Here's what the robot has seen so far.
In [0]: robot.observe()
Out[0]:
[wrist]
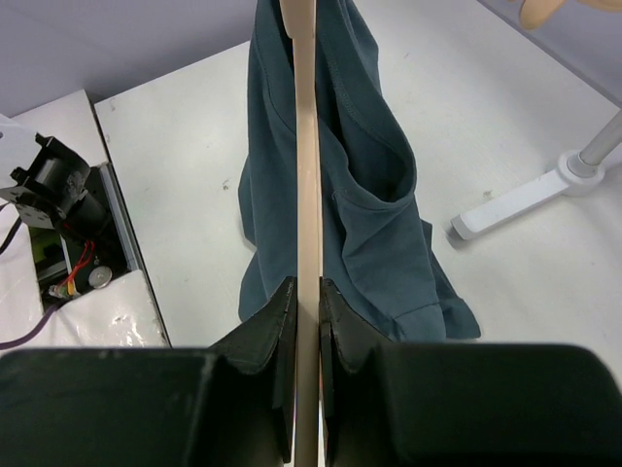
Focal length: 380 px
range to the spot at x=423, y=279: 36.0 cm
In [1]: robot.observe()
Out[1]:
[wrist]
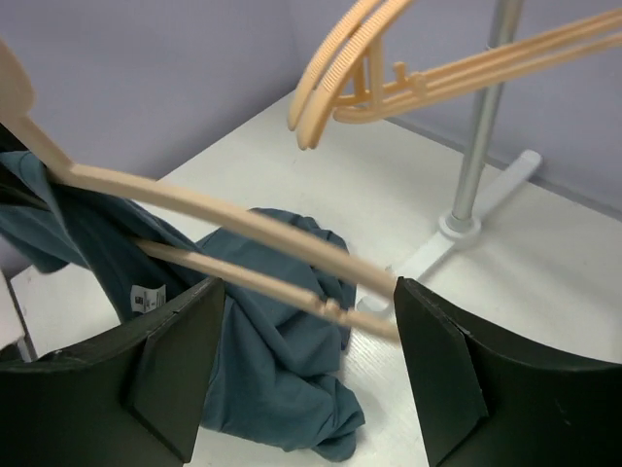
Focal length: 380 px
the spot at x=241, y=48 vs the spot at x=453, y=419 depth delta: 69.7 cm
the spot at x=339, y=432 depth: 38.1 cm
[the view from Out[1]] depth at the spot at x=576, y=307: 44.8 cm
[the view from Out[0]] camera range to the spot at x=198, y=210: 53.1 cm
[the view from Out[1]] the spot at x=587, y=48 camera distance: 28.6 cm
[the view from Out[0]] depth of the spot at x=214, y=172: 56.1 cm
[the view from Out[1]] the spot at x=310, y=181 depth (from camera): 67.6 cm
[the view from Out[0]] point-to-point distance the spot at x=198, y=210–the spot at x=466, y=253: 35.6 cm
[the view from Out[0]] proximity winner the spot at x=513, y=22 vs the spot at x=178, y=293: the spot at x=178, y=293
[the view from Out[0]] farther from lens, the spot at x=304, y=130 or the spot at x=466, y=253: the spot at x=466, y=253
